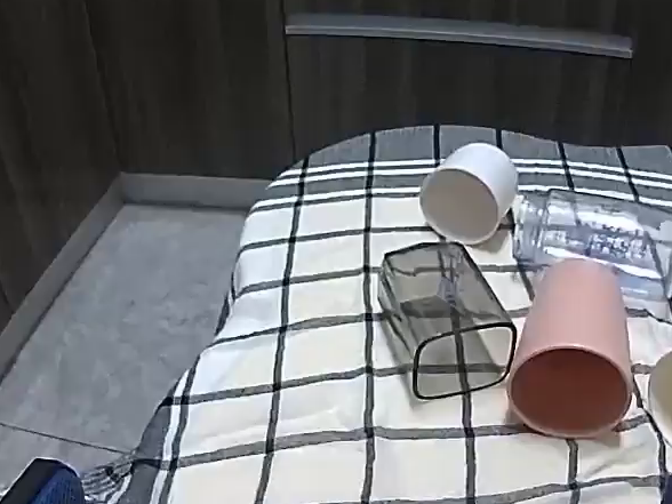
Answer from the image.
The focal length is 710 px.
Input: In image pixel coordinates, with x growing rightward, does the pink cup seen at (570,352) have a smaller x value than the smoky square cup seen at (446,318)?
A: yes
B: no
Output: B
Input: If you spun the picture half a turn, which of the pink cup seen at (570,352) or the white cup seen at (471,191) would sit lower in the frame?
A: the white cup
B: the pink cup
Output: A
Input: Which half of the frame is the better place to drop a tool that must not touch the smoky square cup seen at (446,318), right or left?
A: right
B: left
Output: B
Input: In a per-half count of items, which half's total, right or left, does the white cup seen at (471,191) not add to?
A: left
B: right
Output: A
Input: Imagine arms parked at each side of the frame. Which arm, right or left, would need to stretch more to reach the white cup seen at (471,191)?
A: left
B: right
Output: A
